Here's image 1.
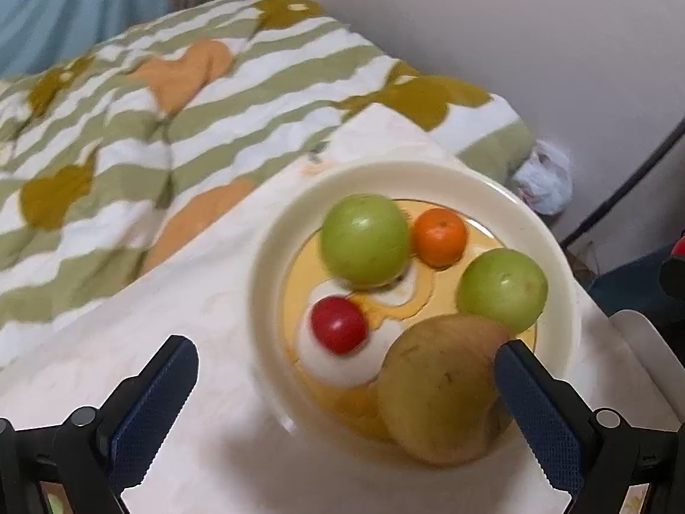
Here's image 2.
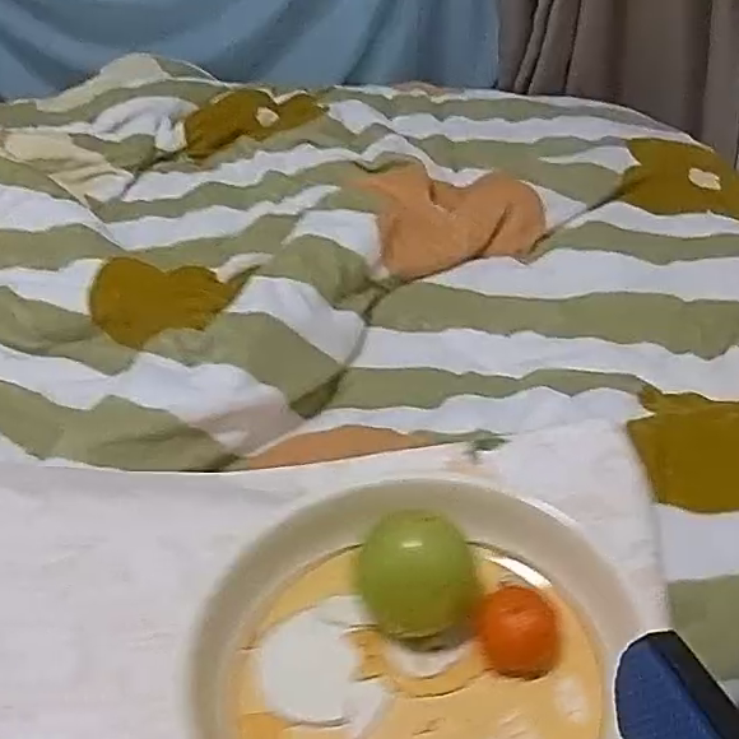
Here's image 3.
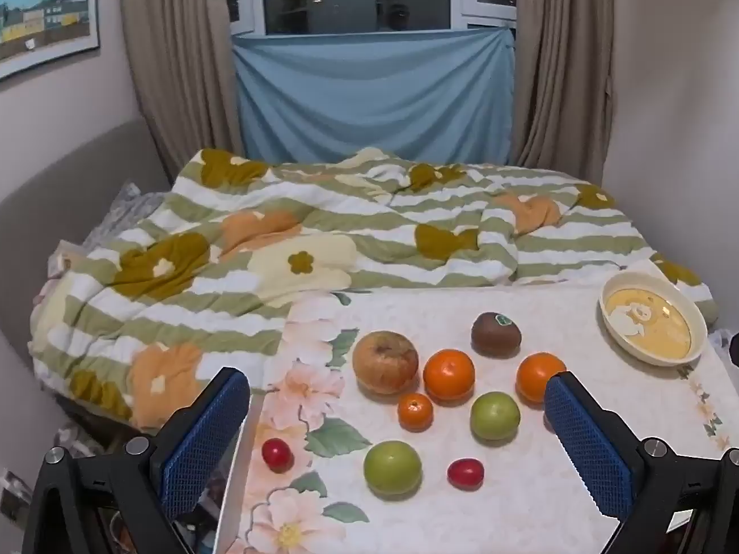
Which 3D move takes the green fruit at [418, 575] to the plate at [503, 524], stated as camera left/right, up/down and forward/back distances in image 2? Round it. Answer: right 0.05 meters / up 0.01 meters / forward 0.04 meters
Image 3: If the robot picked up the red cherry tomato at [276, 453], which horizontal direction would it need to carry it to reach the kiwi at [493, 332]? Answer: right
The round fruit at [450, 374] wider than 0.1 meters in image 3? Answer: no
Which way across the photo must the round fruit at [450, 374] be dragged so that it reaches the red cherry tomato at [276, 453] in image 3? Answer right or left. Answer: left
